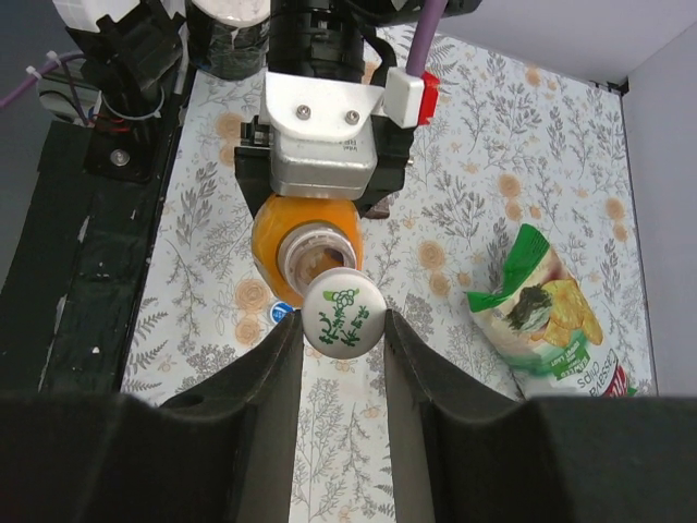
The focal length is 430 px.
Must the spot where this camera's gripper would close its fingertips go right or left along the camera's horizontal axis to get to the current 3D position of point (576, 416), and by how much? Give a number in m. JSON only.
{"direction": "right", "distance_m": 0.019}

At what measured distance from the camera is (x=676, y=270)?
0.64 metres

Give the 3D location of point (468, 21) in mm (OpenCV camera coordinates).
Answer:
(203, -414, 716)

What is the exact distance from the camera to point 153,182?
490 mm

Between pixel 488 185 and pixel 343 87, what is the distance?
49.7 centimetres

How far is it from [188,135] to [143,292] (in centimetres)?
19.6

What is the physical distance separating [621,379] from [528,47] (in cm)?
58.2

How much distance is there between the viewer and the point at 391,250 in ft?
1.81

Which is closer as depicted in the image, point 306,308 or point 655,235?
point 306,308

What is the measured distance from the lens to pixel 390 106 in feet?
0.56

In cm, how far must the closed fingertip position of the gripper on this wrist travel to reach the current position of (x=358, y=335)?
0.8

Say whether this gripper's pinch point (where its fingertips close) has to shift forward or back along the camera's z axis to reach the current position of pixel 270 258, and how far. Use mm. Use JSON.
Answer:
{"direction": "forward", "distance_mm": 45}

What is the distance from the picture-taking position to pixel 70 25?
367 mm

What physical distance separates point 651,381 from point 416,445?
725mm

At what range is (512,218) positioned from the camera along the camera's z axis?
625 mm

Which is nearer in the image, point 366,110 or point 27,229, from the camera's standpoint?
point 366,110

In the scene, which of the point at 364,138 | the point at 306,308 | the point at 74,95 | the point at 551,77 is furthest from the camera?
the point at 551,77

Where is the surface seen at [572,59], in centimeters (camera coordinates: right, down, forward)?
(40.9, -37.8, 77.4)

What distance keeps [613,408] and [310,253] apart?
0.14 metres

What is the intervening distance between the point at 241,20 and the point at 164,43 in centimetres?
9.4

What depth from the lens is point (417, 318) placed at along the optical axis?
1.767 ft

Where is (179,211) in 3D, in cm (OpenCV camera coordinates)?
(-19.4, -6.2, 48.6)

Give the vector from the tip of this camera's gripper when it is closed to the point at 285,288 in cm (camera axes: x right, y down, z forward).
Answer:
(-2.8, -0.9, 5.0)

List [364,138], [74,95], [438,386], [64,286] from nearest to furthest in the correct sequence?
[438,386]
[364,138]
[64,286]
[74,95]

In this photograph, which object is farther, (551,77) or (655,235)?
(551,77)

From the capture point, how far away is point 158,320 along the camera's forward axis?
1.479 feet

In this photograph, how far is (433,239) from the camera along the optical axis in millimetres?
576
